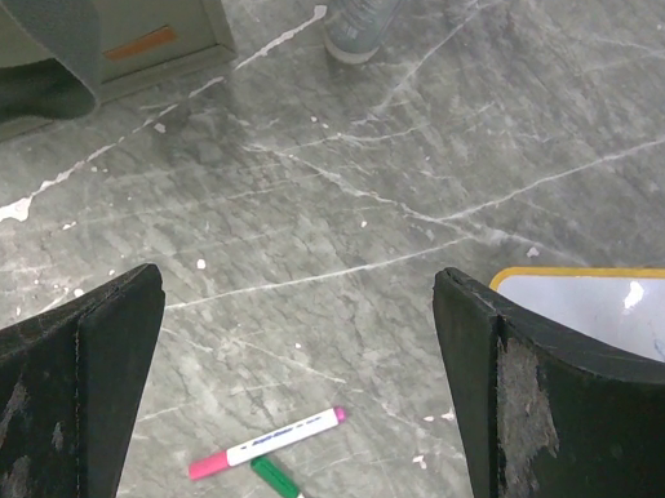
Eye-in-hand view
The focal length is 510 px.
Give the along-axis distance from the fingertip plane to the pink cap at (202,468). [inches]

0.4 in.

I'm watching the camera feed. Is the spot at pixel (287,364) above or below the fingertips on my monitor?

Below.

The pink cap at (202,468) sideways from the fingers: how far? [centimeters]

Left 8.2 cm.

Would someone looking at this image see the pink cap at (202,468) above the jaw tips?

No.

